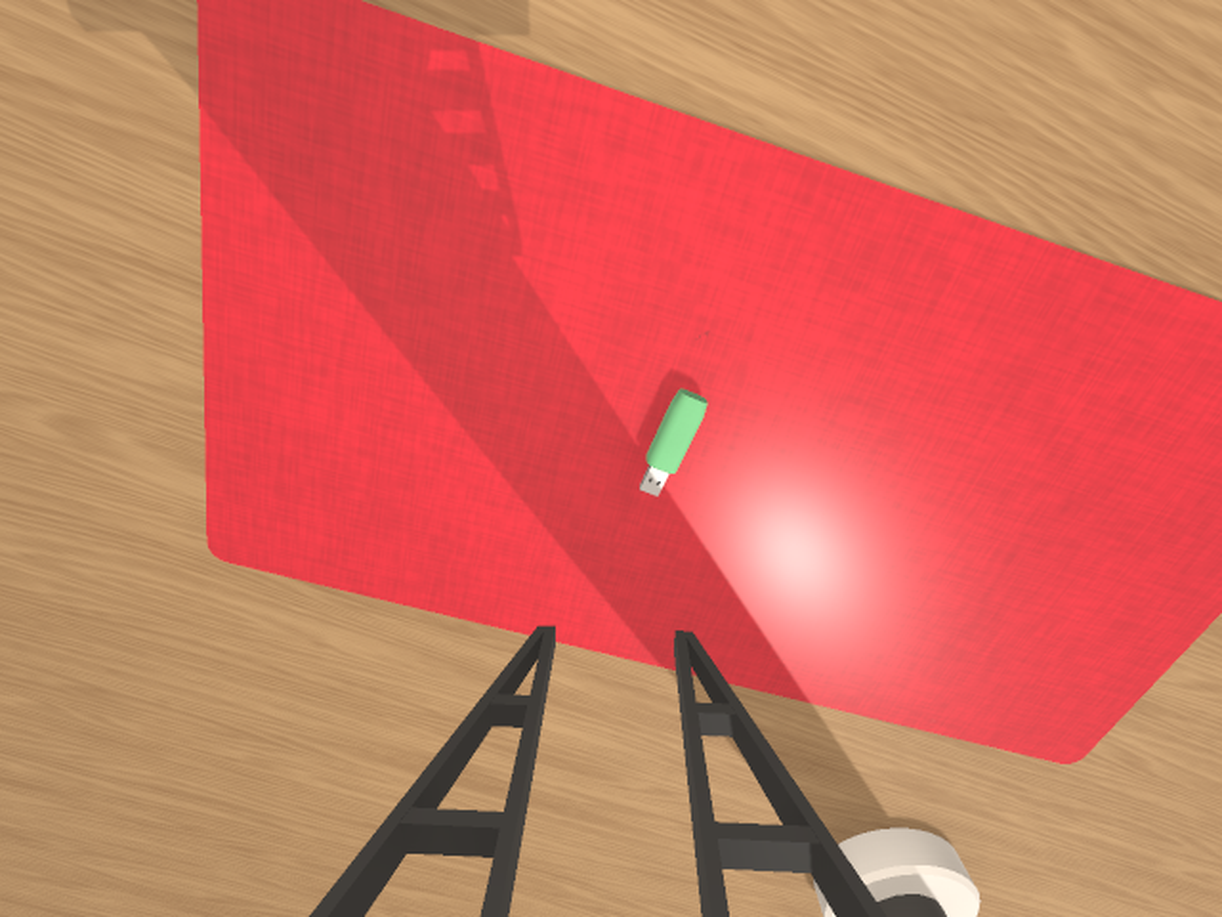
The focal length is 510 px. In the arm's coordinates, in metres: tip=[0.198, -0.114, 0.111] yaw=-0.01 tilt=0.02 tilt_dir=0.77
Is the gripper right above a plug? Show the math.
Plug: pixel (673, 438)
Spot straight below the gripper: (617, 450)
Error right in the picture ≈ 0.021 m
Error up in the picture ≈ 0.010 m
Picture right, in the arm's axes = (cos(yaw), sin(yaw)) = (cos(-0.01), sin(-0.01)) = (1.000, -0.010)
Picture up, in the arm's axes = (-sin(yaw), cos(yaw)) = (0.010, 1.000)
Move = error right * picture right + error up * picture up = 0.021 * (1.000, -0.010) + 0.010 * (0.010, 1.000) = (0.021, 0.010) m
New position = tip + move = (0.198, -0.114) + (0.021, 0.010) = (0.219, -0.104) m
Length of the move = sqrt(0.021^2 + 0.010^2) = 0.023 m
Lined up (within 0.02 m)? 0.023 >= 0.02, so no
